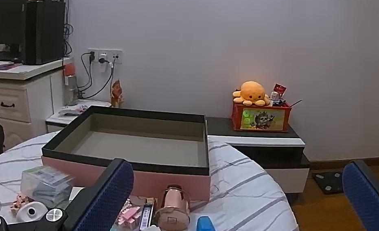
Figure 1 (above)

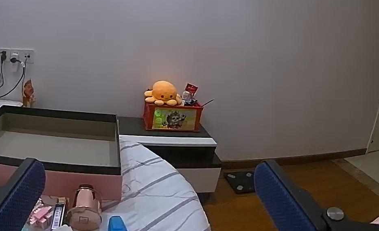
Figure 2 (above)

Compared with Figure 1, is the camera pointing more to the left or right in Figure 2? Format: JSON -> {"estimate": "right"}
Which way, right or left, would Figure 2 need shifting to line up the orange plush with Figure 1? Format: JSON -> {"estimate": "right"}
